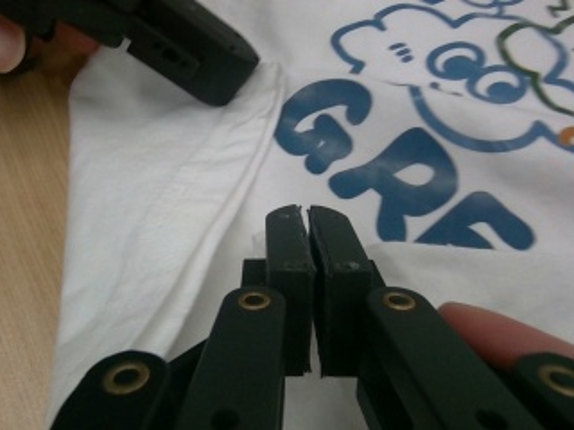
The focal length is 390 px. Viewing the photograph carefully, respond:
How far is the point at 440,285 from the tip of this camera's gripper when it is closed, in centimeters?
3.9

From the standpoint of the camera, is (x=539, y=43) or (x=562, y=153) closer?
(x=562, y=153)

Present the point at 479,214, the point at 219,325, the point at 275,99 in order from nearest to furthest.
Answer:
the point at 219,325 → the point at 479,214 → the point at 275,99

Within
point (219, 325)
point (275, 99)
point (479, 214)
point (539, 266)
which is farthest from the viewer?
point (275, 99)

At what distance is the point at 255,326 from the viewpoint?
0.061 metres

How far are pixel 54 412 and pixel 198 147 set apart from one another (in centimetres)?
8.9

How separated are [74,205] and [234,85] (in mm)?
68

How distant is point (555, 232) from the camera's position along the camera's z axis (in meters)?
0.121

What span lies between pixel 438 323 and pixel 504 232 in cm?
7.3

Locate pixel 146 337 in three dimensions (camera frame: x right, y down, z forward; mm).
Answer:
(-31, 27, 86)

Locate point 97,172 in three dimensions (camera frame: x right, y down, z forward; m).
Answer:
(-0.065, -0.015, 0.132)

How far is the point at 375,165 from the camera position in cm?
13.3

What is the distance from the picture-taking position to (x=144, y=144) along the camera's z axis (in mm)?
138

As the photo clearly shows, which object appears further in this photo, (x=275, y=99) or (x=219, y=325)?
(x=275, y=99)

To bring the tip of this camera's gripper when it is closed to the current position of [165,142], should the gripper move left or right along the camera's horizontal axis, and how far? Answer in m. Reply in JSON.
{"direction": "left", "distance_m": 0.048}

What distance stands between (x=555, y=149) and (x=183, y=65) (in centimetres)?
12.4

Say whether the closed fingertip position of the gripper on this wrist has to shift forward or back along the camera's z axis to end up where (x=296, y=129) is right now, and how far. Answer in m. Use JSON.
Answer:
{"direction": "forward", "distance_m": 0.029}

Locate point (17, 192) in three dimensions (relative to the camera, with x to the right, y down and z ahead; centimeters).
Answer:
(-9.4, -0.8, 13.1)

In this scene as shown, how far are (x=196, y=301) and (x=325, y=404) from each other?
36 mm

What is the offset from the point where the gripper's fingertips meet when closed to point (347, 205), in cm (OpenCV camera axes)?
(1.5, -1.0, 1.4)

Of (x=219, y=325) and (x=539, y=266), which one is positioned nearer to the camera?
(x=219, y=325)

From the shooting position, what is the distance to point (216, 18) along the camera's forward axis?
0.138 metres

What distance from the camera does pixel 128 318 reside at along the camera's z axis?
0.094m

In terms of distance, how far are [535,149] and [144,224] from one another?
128mm

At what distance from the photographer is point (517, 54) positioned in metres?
0.160

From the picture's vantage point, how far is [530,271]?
0.309 ft

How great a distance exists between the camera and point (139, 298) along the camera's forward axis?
108 mm
